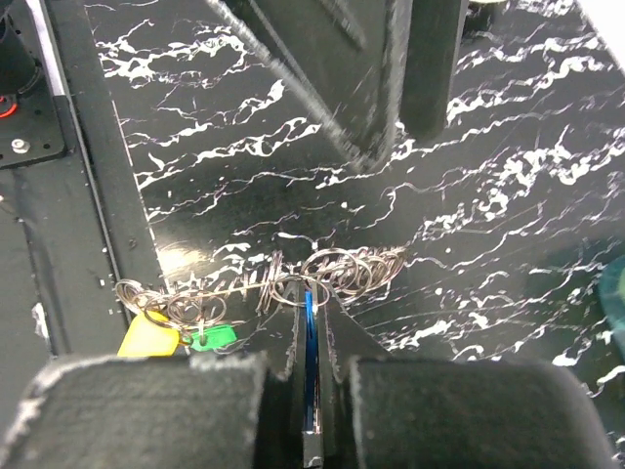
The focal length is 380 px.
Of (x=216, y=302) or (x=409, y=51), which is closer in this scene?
(x=409, y=51)

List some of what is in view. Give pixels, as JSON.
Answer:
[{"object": "blue key", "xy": [309, 375]}]

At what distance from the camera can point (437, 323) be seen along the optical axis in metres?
0.40

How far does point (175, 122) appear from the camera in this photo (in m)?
0.41

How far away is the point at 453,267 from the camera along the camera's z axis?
16.44 inches

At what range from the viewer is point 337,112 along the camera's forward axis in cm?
11.4

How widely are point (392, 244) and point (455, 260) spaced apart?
74mm

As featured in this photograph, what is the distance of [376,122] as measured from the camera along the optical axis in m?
0.11

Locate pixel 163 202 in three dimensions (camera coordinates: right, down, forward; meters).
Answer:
(-0.152, -0.036, 0.380)

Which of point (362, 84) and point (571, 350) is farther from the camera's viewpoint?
point (571, 350)

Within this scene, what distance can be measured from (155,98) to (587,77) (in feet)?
1.94

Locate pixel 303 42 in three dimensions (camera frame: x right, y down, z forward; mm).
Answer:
(-4, -56, 109)

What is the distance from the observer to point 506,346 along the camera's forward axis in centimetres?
40.1

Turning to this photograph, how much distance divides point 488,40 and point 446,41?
0.49 meters

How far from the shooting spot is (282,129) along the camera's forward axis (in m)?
0.43

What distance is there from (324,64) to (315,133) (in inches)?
13.19

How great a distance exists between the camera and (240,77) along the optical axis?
440 millimetres

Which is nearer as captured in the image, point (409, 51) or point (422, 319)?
point (409, 51)
